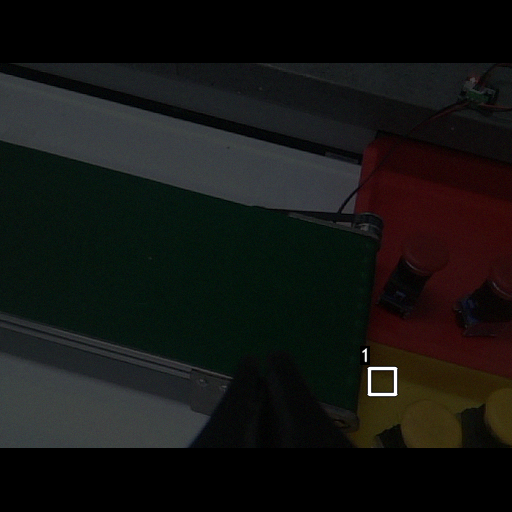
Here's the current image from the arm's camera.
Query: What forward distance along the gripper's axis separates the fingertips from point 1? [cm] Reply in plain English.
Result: The gripper's remaining advance to be level with point 1 is 24.4 cm.
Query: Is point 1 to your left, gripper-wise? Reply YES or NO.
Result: NO.
